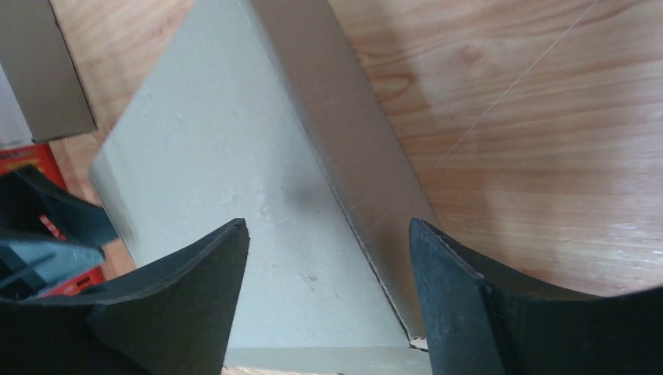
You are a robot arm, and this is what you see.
Tell me whether the jaws would still fall short of the box @ (44, 109) once pushed 10 cm along their axis.
(1) No
(2) Yes
2
In order to align with the box @ (44, 109), should the arm translate left or right?
(1) left
(2) right
1
